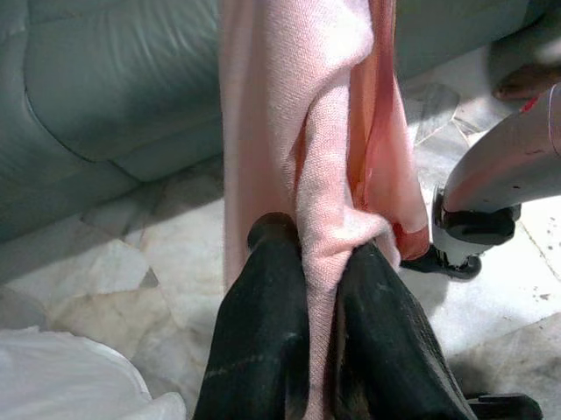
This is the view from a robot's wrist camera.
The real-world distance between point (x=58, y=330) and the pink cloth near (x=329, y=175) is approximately 41.0 inches.
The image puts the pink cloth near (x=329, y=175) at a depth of 2.7 inches.
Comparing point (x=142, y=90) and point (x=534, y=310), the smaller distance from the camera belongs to point (x=142, y=90).
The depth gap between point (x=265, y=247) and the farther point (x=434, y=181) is 29.3 inches.
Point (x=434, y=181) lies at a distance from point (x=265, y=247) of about 32.6 inches.
